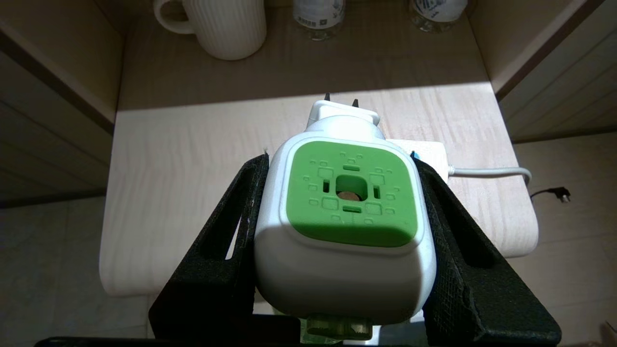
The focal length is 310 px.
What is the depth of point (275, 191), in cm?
8.3
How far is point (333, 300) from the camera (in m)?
0.07
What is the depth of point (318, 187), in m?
0.08
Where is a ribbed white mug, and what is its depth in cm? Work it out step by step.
Location: (225, 22)
Edges: (168, 30), (266, 30)
Apparent size = 266 - 168 = 98 px
Physical size: about 11.7 cm
Distance from the camera = focal length * physical size / apparent size = 310 * 11.7 / 98 = 37.0 cm
